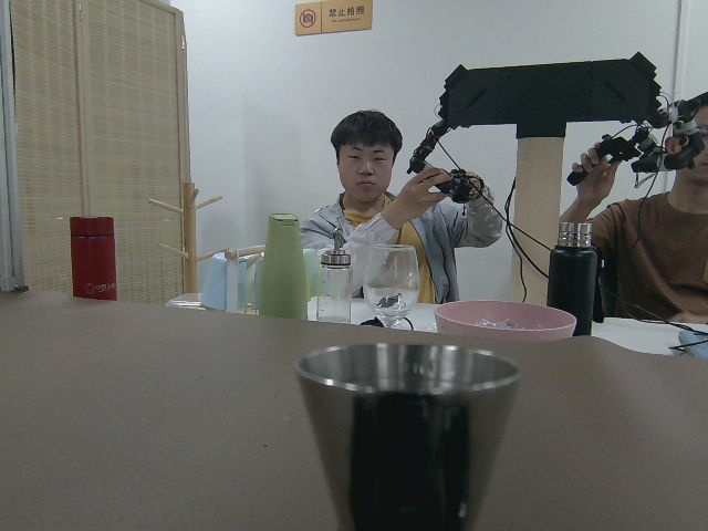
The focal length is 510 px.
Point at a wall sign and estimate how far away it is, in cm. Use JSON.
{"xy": [332, 17], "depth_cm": 250.9}
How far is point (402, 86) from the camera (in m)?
2.45
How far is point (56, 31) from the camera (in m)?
1.45
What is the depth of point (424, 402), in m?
0.13
